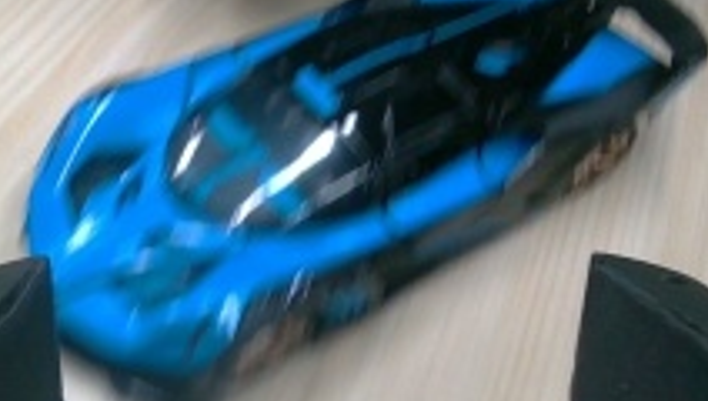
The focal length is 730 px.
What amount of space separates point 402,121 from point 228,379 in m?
0.060

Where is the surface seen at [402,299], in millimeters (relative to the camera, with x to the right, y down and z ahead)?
(10, 21, 156)

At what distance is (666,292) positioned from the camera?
79 millimetres

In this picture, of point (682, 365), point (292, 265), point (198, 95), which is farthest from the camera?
point (198, 95)

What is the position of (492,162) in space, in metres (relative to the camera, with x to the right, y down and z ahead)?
(0.027, -0.007, 0.150)

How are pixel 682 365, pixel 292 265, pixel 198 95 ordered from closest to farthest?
pixel 682 365 < pixel 292 265 < pixel 198 95

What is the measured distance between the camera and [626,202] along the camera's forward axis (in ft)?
0.599

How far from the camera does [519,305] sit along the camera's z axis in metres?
0.160

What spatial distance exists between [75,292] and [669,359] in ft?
0.314

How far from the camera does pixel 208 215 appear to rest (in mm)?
133

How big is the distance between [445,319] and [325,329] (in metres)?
0.027

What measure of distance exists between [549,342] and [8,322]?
11.3cm

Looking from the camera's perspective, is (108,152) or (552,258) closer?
(108,152)

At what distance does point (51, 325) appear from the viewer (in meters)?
0.086

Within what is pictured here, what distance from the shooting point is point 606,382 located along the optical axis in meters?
0.083

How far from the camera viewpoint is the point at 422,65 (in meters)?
0.150

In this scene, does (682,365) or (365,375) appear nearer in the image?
(682,365)

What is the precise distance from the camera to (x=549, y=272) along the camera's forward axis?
167mm

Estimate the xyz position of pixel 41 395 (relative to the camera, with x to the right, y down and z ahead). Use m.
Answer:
(-0.038, 0.024, 0.083)

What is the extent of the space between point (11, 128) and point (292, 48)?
7.3 centimetres

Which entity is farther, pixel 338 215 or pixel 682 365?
pixel 338 215

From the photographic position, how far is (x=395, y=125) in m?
0.143

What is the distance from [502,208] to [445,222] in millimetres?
19
